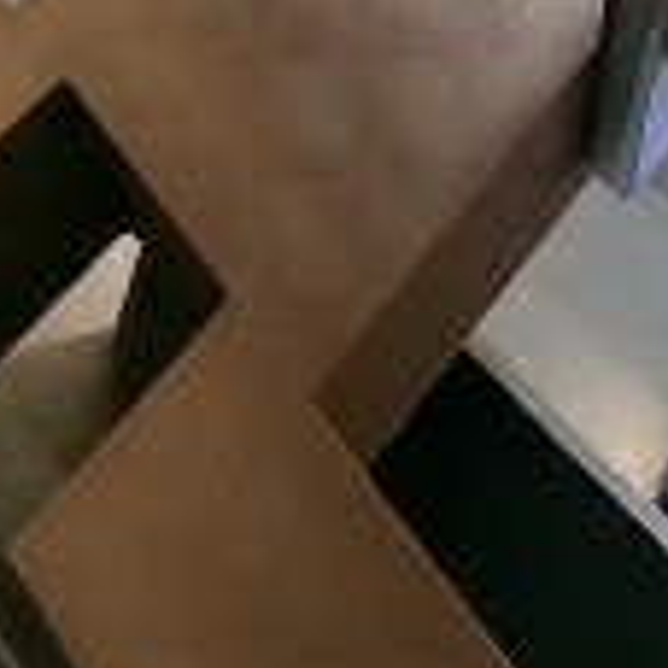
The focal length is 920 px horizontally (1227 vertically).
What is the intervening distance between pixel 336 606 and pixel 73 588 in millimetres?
26

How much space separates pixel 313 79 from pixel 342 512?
43 millimetres

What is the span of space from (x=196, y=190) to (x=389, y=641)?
46mm

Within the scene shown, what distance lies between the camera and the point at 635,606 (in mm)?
130

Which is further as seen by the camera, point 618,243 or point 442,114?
point 618,243

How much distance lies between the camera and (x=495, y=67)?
0.379 feet

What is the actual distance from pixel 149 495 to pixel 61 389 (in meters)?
0.068

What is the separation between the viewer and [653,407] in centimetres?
30.4

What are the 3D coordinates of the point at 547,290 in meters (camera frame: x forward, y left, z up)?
(0.336, -0.080, 0.012)

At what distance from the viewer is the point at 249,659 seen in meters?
0.093

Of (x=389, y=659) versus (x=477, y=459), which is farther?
(x=477, y=459)

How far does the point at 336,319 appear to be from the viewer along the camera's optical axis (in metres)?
0.105

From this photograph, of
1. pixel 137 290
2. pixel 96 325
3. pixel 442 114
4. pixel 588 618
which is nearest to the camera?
pixel 442 114

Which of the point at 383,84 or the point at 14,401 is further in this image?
the point at 14,401

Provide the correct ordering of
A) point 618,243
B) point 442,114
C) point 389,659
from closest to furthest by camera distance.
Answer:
point 389,659, point 442,114, point 618,243

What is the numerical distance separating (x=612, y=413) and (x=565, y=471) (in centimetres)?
16.0

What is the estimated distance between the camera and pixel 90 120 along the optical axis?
0.389ft

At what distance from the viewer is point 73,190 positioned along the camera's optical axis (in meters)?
0.128

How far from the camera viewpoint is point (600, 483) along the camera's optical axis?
0.431ft

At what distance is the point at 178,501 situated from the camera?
3.88 inches

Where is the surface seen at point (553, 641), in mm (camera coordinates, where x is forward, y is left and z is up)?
(139, -33, -34)

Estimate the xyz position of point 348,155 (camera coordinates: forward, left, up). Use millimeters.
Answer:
(112, -2, 17)

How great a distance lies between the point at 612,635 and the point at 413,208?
5.8 centimetres
